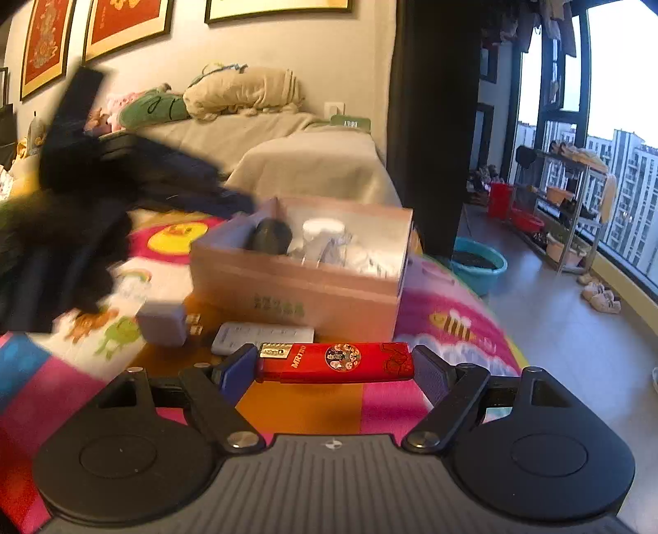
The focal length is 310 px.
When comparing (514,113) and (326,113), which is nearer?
(326,113)

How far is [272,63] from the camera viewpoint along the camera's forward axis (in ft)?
3.607

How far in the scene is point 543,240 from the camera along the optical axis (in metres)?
1.955

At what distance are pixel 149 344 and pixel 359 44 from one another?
136.3 cm

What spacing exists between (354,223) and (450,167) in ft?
2.457

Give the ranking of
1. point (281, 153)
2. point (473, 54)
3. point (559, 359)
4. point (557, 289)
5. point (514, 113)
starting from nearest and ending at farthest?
1. point (281, 153)
2. point (473, 54)
3. point (559, 359)
4. point (557, 289)
5. point (514, 113)

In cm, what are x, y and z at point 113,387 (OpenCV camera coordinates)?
(-6.4, 3.3, 6.8)

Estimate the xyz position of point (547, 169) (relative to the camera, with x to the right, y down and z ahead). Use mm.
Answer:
(1798, -898, 2004)

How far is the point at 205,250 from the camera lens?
0.849 feet

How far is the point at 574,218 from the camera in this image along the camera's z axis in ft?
4.785

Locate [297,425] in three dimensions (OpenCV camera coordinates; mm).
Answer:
(-23, 97, 183)

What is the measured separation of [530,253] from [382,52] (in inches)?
72.81

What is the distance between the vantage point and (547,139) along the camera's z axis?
219.9 centimetres

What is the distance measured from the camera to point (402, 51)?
0.656m

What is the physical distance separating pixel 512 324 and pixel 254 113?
4.569 feet

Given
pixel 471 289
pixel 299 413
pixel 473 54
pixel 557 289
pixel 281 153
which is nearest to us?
pixel 299 413

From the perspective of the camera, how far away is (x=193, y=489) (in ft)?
0.124

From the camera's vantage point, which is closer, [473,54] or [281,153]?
[281,153]

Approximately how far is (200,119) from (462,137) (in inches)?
39.44

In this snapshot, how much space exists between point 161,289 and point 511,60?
4.033 metres

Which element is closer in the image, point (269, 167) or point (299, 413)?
point (299, 413)

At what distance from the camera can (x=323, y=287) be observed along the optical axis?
0.784 ft

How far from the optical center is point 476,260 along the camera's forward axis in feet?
4.739
